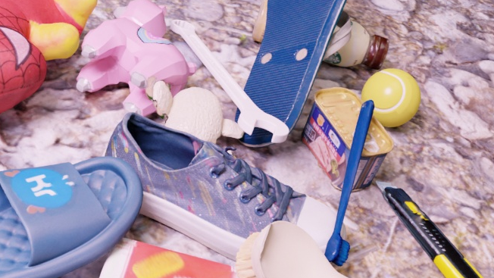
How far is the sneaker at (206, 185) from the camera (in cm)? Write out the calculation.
Edges: (108, 142), (324, 249)
Physical size parallel to the image plane ≈ 21.3 cm
Size in the image = √((324 − 108)² + (249 − 142)²) = 241 px
Focal length ≈ 700 px
Depth = focal length × physical size ÷ size in the image = 700 × 21.3 ÷ 241 = 61.9 cm
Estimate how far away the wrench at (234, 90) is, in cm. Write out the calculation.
Edges: (169, 23), (281, 142)
Physical size parallel to the image plane ≈ 17.4 cm
Size in the image = √((281 − 169)² + (142 − 23)²) = 163 px
Depth = focal length × physical size ÷ size in the image = 700 × 17.4 ÷ 163 = 74.7 cm
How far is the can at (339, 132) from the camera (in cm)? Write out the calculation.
Edges: (315, 94), (377, 171)
Physical size parallel to the image plane ≈ 10.2 cm
Size in the image = √((377 − 315)² + (171 − 94)²) = 99 px
Depth = focal length × physical size ÷ size in the image = 700 × 10.2 ÷ 99 = 72.1 cm
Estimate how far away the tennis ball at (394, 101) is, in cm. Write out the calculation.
Edges: (361, 97), (420, 97)
Physical size parallel to the image plane ≈ 6.7 cm
Size in the image = 420 − 361 = 59 px
Depth = focal length × physical size ÷ size in the image = 700 × 6.7 ÷ 59 = 79.5 cm
